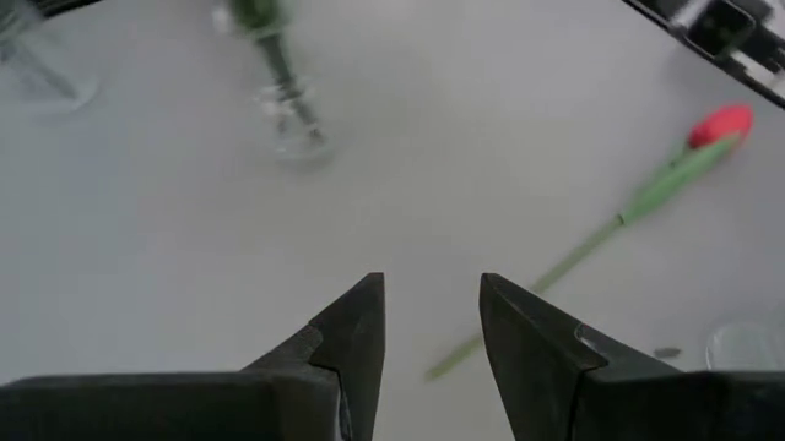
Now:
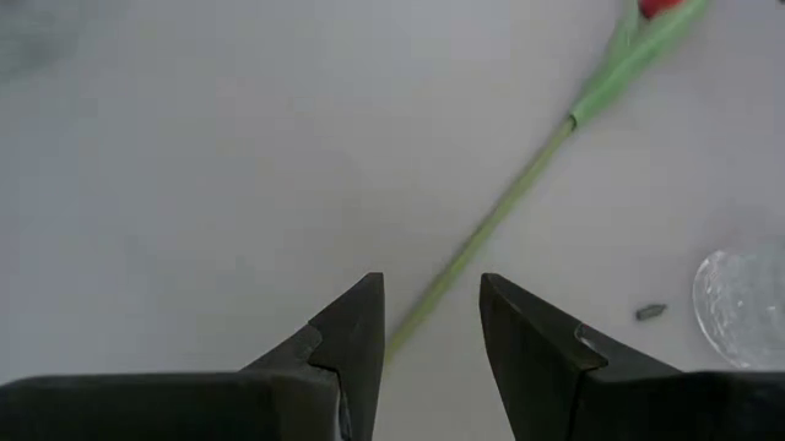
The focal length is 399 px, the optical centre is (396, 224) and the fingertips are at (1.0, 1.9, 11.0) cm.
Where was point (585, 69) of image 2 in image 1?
[635, 183]
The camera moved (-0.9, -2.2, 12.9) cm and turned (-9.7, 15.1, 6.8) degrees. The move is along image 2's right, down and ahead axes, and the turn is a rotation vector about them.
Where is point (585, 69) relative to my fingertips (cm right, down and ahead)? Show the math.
Match in image 1: (635, 183)
Lens distortion: small
Corrected for the turn = (635, 183) rotated by (9.7, -15.1, -6.8) degrees = (505, 101)
Parallax in x = 505 - 585 = -80 px
Pixels from centre = 505 - 396 = 109 px
Depth = (focal length × move right - pixels from centre × move ahead) / parallax = (399 × (-0.9) - 109 × 12.9) / (-80) = (-359.1 - 1406.1) / (-80) = -1765.2 / (-80) = 22.1 cm
Right of the camera ≈ 10.6 cm
Down from the camera ≈ -8.7 cm
From the fingertips = (right, down, depth) - fingertips = (10.6, -8.7, 22.1) - (1.0, 1.9, 11.0) = (9.6, -10.6, 11.1) cm
Between the fingers? no
